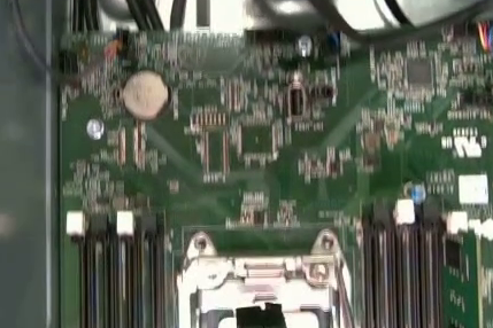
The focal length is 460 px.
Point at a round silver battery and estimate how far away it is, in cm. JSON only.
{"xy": [143, 94], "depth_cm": 20.0}
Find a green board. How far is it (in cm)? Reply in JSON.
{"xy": [247, 135], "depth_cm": 20.4}
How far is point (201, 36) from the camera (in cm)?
20.7
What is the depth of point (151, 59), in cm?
20.6
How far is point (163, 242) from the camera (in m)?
0.202
